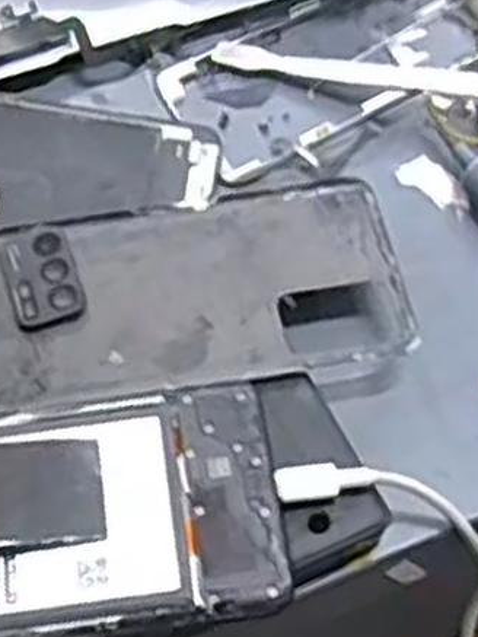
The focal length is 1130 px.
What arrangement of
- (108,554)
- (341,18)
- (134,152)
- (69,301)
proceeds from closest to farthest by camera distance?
(108,554), (69,301), (134,152), (341,18)

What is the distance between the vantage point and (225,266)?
14.64 inches

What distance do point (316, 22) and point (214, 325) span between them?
16.2cm

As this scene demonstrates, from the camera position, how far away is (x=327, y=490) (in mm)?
323

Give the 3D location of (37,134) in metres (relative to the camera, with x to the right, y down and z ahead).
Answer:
(-0.075, -0.068, 0.413)

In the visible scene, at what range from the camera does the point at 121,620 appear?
30.2cm

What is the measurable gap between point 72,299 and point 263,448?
82 mm

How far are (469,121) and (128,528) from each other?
20.7cm

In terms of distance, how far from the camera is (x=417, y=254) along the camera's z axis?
39.3cm

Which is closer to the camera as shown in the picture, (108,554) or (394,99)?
(108,554)

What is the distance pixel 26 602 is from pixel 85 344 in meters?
0.088

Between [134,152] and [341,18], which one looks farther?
[341,18]

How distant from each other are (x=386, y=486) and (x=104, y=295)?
0.360 feet

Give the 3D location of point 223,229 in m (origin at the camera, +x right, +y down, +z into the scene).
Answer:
(-0.005, -0.030, 0.379)

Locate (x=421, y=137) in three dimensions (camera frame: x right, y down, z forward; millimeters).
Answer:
(67, -67, 422)

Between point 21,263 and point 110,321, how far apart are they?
3.8cm

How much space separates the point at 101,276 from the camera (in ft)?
1.215

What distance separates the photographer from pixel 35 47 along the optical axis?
43.7cm

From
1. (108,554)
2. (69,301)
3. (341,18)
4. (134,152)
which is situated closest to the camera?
(108,554)

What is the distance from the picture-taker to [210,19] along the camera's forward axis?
454 mm

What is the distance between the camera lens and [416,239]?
0.397 m

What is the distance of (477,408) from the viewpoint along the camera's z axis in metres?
0.360

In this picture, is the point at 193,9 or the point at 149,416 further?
the point at 193,9
